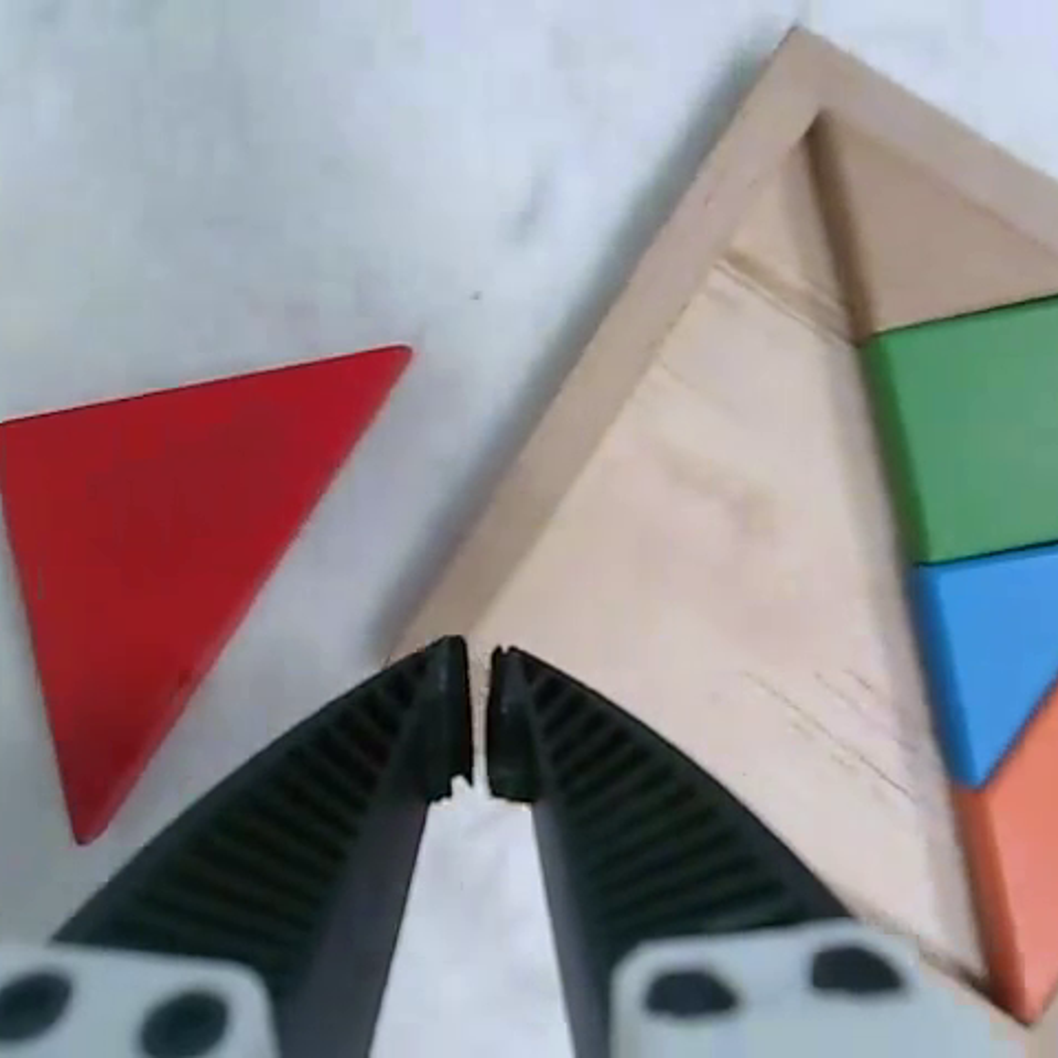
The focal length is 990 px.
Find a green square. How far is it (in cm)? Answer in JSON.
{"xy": [1008, 406], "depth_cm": 14.3}
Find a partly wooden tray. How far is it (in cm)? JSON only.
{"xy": [684, 541], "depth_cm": 15.1}
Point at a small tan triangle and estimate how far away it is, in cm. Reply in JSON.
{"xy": [924, 254], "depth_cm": 14.6}
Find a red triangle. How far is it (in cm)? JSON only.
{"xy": [155, 508], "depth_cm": 14.9}
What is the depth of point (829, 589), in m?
0.150
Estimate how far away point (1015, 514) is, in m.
0.142
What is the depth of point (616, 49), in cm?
15.3
